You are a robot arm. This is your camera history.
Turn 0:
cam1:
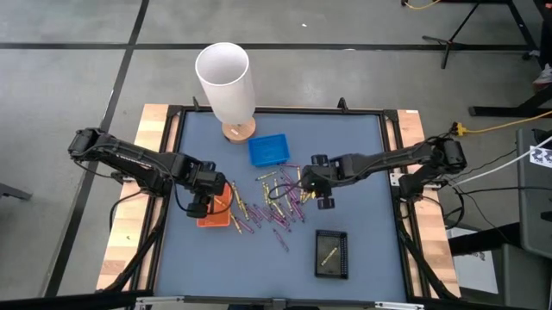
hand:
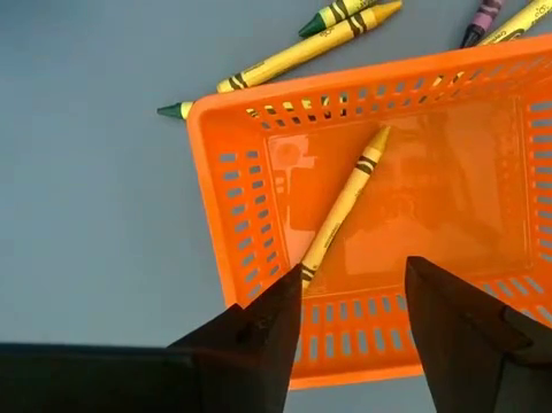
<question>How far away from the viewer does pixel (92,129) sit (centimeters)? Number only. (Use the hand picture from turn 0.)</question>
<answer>19.9</answer>
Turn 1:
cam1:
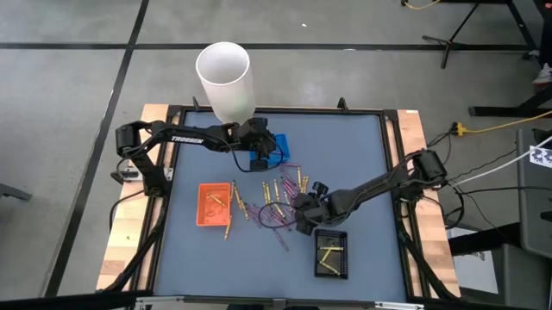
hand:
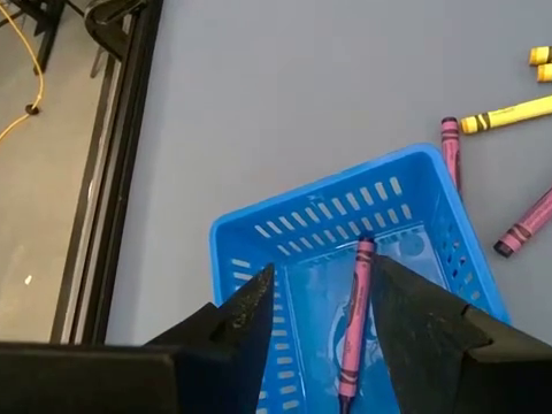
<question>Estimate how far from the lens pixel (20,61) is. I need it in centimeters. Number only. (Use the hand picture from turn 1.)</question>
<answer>243.5</answer>
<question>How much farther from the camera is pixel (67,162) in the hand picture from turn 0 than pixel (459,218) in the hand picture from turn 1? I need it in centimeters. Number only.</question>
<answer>6.6</answer>
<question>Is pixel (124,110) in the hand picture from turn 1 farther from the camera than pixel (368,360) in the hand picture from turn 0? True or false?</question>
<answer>true</answer>
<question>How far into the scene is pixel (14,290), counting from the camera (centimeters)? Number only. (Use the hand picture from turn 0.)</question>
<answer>22.3</answer>
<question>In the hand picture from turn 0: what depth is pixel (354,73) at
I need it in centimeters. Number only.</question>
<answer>11.9</answer>
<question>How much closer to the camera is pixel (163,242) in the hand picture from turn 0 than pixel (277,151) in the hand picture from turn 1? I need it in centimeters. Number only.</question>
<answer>5.2</answer>
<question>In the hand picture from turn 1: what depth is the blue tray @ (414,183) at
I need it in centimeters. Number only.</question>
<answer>16.9</answer>
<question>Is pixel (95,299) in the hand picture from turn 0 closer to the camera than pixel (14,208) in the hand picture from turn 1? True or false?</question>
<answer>true</answer>
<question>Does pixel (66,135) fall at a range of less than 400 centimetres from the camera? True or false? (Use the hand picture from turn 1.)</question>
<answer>true</answer>
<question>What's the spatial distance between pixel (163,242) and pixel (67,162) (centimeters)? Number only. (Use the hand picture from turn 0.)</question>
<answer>6.5</answer>
